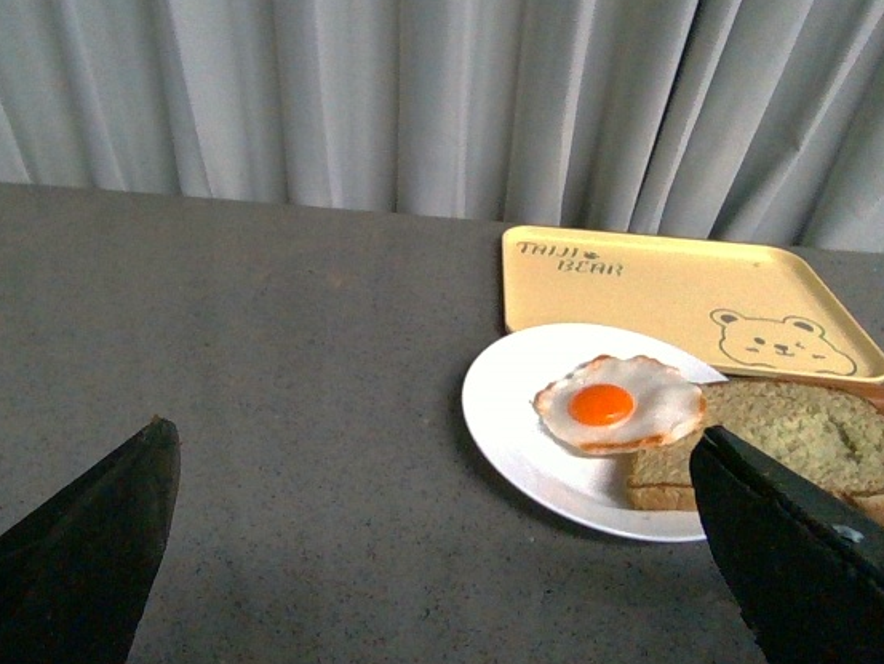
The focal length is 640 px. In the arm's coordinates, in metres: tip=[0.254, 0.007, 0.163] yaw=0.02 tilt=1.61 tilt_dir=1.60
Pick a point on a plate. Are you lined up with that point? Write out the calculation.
Plate: pixel (520, 428)
Going straight down, the gripper lands: below the image
Gap right in the image ≈ 0.098 m
Gap up in the image ≈ 0.270 m
Image right, in the arm's axes = (cos(yaw), sin(yaw)) = (cos(0.02), sin(0.02)) = (1.000, 0.020)
Image up, in the arm's axes = (-sin(yaw), cos(yaw)) = (-0.020, 1.000)
Move = gap right × image right + gap up × image up = 0.098 × (1.000, 0.020) + 0.270 × (-0.020, 1.000) = (0.093, 0.272) m
Target = tip + move = (0.254, 0.007) + (0.093, 0.272) = (0.347, 0.279) m
Distance to move = √(0.093² + 0.272²) = 0.287 m
Lined up (within 0.02 m)? 0.287 ≥ 0.02, so no
